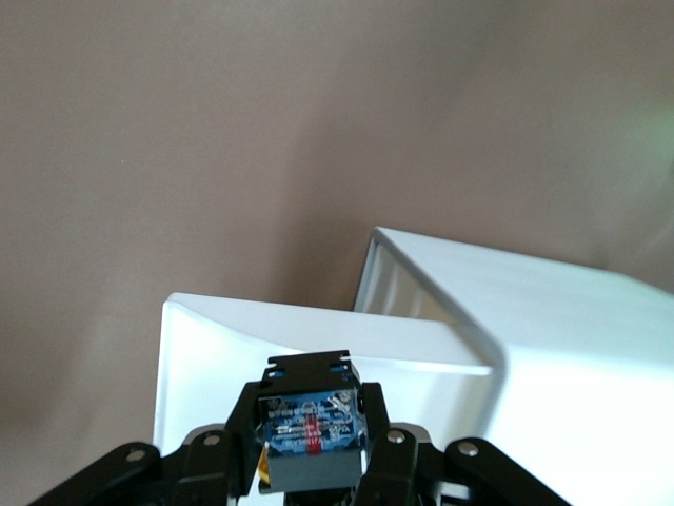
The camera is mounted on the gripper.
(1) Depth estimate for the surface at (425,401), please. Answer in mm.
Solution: about 256 mm
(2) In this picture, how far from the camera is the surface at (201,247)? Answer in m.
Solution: about 0.450 m
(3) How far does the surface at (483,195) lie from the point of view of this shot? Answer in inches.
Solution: about 19.2 in
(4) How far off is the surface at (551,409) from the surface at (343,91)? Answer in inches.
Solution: about 13.4 in
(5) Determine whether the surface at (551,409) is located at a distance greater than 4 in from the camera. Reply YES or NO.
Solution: YES
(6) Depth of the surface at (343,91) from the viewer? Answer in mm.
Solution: about 422 mm
